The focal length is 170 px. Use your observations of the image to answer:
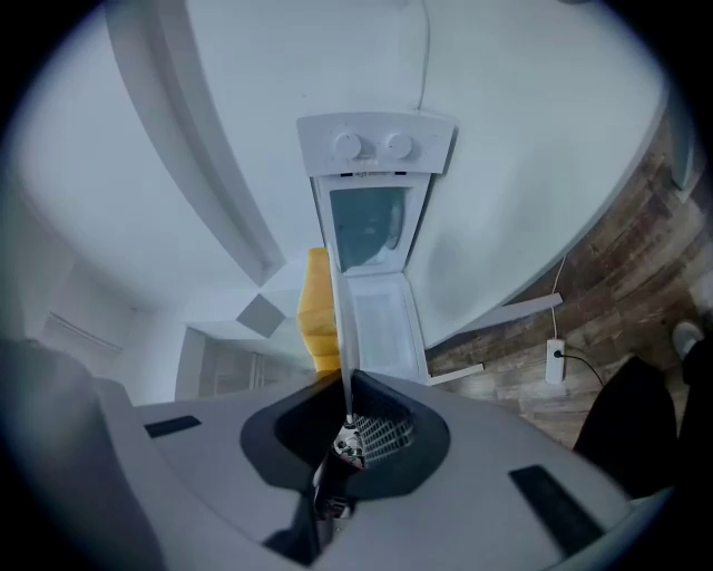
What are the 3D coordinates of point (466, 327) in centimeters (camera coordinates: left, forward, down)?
(-21.1, 28.7, 8.1)

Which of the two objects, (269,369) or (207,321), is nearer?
(207,321)

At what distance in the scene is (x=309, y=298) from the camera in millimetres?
102

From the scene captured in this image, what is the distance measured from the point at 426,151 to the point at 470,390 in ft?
5.724

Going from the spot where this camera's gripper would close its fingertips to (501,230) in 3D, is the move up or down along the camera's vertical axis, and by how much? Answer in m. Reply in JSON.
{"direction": "up", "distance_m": 0.127}

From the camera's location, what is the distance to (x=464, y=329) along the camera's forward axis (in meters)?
0.299

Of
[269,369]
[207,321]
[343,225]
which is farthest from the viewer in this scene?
[269,369]

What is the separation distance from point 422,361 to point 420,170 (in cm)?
45.3

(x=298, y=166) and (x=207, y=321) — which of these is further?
(x=207, y=321)

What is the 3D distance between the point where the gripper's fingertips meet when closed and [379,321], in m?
0.394

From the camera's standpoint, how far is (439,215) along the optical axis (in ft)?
1.064

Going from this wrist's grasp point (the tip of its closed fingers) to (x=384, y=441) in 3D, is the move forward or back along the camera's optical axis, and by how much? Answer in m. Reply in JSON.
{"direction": "back", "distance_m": 0.036}

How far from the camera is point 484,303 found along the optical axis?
228 mm

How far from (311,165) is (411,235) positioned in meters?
0.303

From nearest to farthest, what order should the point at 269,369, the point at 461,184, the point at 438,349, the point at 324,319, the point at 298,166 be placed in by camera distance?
the point at 324,319 < the point at 461,184 < the point at 298,166 < the point at 438,349 < the point at 269,369

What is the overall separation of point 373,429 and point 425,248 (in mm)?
415

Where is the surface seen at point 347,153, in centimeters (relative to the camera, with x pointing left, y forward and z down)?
(1.4, 21.6, -20.0)

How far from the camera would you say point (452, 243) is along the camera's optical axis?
0.296m

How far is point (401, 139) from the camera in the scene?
0.670 ft

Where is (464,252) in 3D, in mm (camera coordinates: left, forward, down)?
(-191, 268, -59)

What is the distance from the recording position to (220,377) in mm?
1944

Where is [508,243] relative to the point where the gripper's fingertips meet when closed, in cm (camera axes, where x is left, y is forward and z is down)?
(-20.4, 6.5, -10.7)

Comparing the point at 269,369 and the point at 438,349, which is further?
the point at 269,369

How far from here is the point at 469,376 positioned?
1.215m

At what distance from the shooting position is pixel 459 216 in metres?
0.262

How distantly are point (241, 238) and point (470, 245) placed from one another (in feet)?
3.053

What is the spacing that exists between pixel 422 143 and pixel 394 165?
2.31 inches
